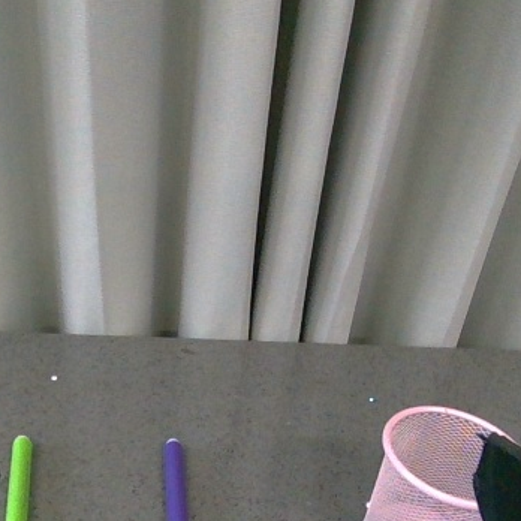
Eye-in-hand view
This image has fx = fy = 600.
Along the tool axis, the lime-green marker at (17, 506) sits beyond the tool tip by 23.2 centimeters.
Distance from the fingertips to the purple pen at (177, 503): 35.9 centimeters.
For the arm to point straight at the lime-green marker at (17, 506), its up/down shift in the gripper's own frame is 25.5 centimeters down.
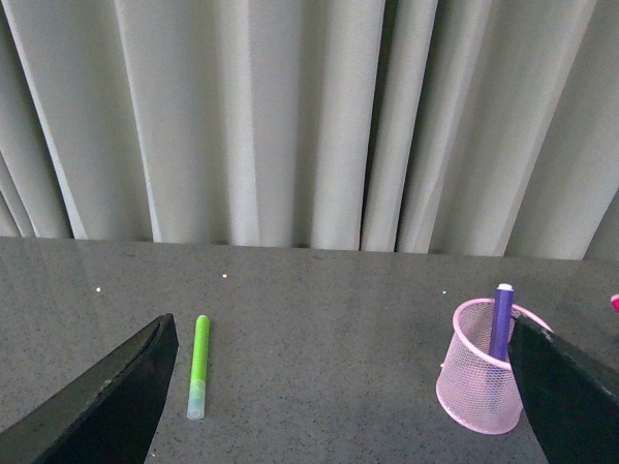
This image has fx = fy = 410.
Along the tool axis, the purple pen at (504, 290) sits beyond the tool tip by 23.4 centimeters.
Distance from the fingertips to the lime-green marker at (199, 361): 36.6 centimeters.
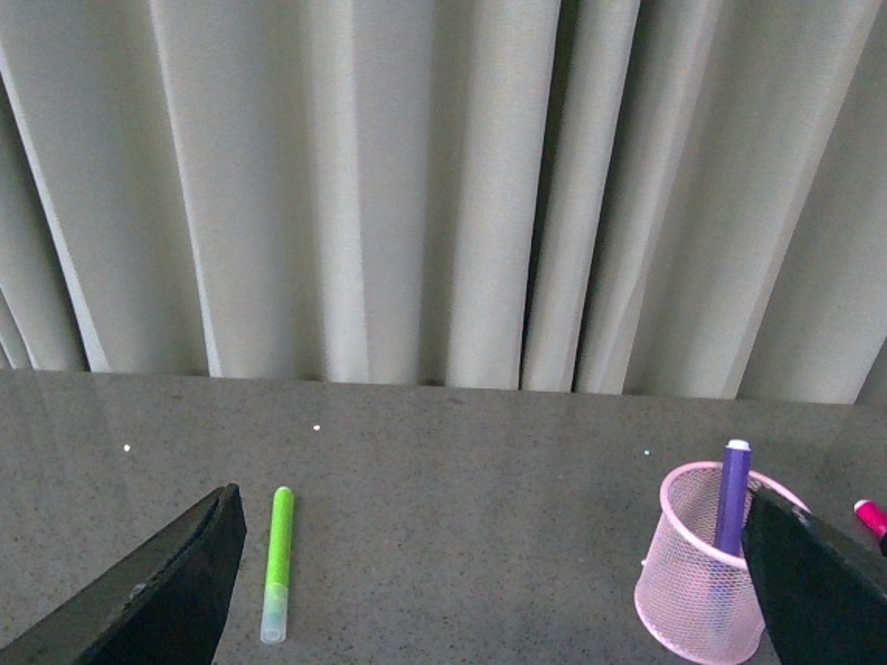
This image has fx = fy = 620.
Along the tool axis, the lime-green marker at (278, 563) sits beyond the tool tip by 23.1 centimeters.
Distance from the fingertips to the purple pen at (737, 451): 33.9 centimeters.
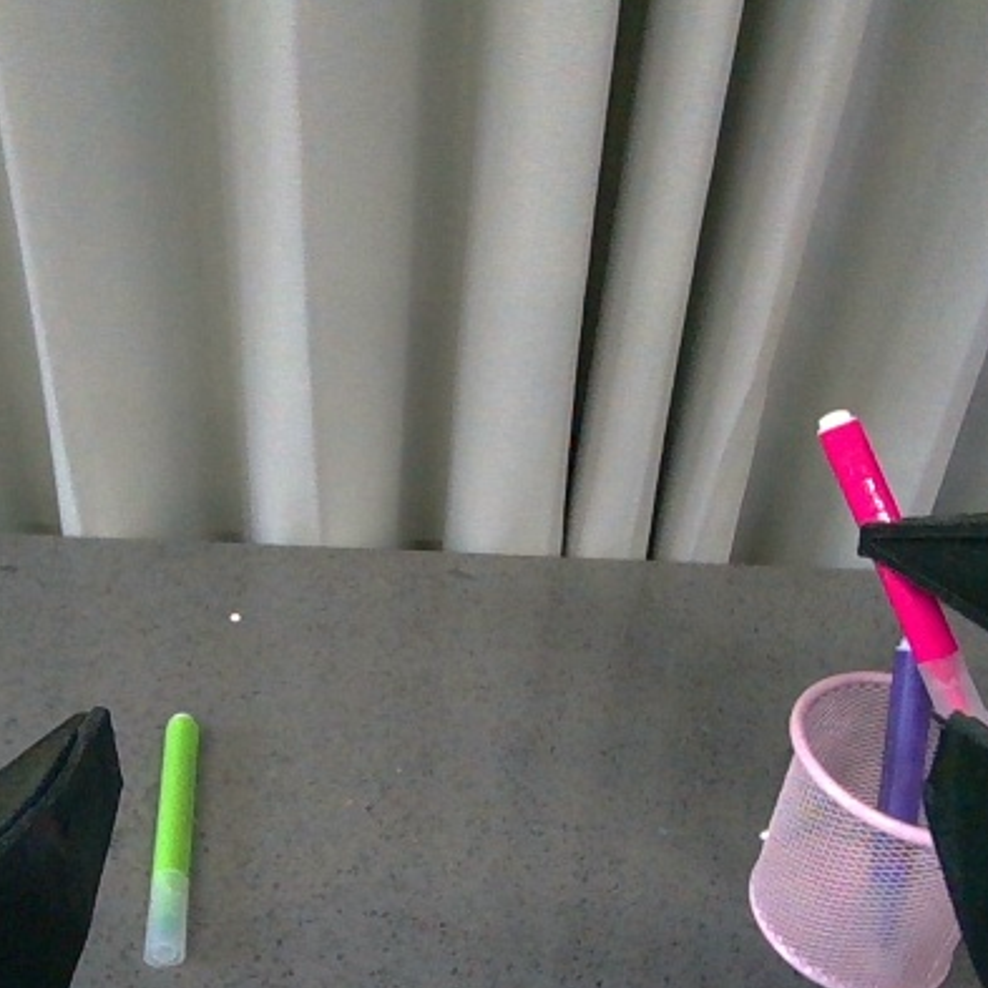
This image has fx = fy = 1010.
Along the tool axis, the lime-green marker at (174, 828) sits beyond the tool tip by 23.7 centimeters.
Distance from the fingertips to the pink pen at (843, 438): 26.5 centimeters.
